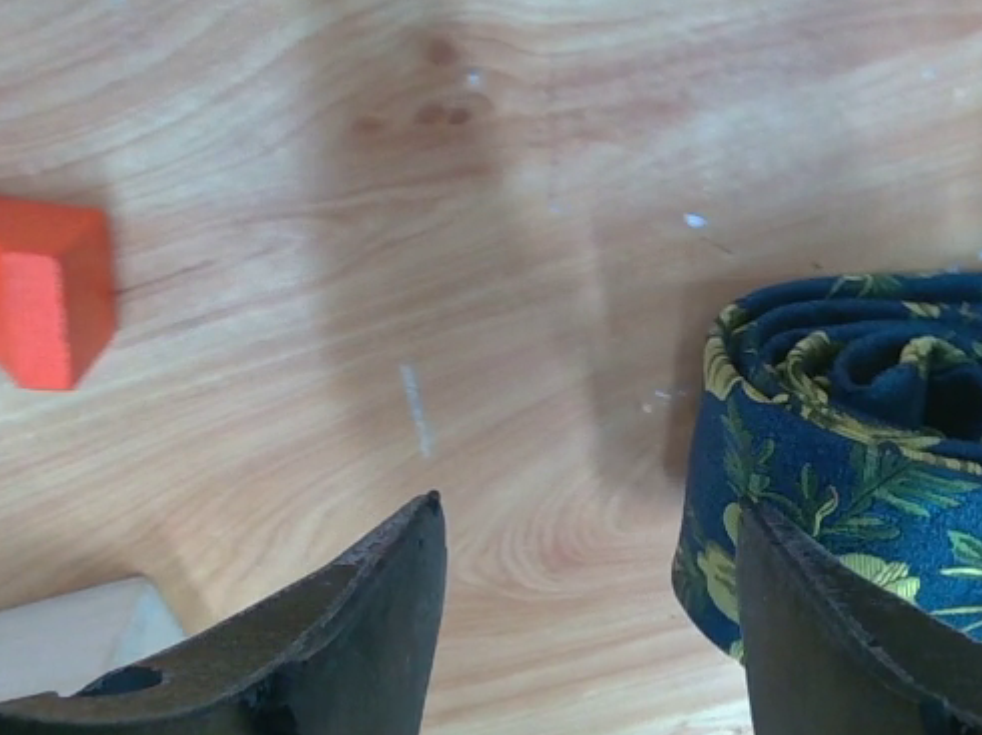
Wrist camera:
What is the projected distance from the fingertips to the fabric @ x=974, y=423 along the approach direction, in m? about 0.012m
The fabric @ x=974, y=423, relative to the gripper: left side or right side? right
